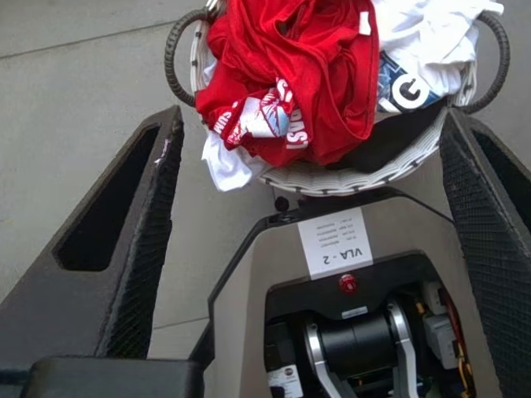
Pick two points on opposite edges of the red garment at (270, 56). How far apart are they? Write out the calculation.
Real size ≈ 22.0 cm
Edge pixels: (208, 45), (376, 77)
Size in the image = √((376 - 208)² + (77 - 45)²) = 171 px
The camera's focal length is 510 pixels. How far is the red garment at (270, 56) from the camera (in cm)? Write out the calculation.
Distance = focal length · real size / size in the image = 510 · 22.0 / 171 = 65.6 cm
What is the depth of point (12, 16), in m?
1.033
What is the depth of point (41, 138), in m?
1.066
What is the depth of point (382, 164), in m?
0.738
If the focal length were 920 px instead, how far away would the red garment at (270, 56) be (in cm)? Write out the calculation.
Distance = focal length · real size / size in the image = 920 · 22.0 / 171 = 118.4 cm
